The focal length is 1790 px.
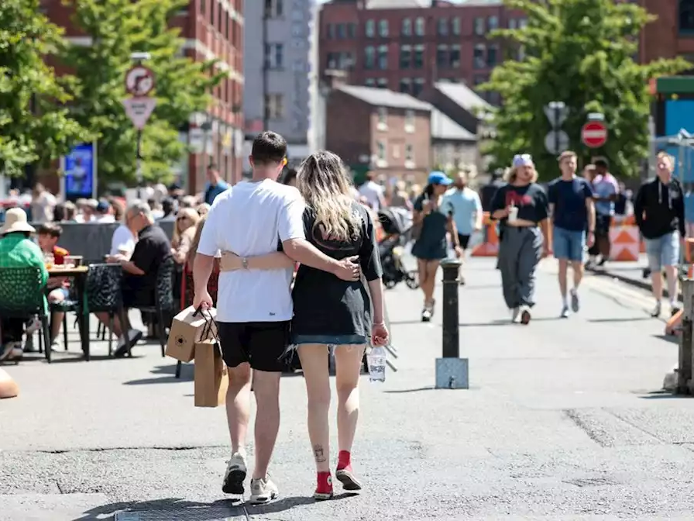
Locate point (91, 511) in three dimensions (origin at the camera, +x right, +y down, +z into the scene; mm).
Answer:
(-1112, 1092, 7792)

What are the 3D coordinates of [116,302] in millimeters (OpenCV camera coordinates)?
(-2083, 382, 16172)

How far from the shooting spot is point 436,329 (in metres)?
19.0

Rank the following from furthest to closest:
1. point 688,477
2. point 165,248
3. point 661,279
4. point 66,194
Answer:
1. point 66,194
2. point 661,279
3. point 165,248
4. point 688,477

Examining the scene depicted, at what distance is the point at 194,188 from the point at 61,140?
43.7 meters

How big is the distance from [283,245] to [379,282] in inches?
22.1

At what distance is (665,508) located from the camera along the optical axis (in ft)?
24.9

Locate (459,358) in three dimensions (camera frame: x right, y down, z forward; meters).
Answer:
(0.81, 0.71, 12.92)

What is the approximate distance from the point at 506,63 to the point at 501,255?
39.3 m

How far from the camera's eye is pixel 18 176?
99.9 feet

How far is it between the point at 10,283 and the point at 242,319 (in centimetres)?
766

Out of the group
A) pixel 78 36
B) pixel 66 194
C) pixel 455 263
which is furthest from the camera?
pixel 78 36

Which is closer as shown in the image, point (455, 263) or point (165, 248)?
point (455, 263)

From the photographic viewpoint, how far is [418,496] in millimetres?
8034

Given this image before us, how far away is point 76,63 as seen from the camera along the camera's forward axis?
1963 inches

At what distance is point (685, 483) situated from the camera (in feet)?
27.1

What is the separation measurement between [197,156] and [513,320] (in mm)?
59979

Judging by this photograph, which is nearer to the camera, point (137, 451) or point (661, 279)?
point (137, 451)

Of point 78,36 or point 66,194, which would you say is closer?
point 66,194

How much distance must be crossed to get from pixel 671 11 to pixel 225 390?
210 feet

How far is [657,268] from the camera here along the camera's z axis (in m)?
19.5

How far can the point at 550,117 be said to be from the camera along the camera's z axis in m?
33.2

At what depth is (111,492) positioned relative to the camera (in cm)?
834
